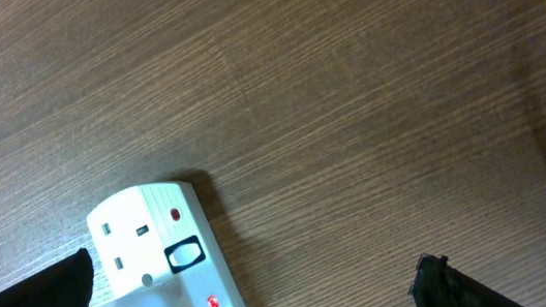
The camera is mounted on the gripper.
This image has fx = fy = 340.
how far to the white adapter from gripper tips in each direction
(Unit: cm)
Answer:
left by 4.0 cm; down by 6.7 cm; forward by 5.3 cm
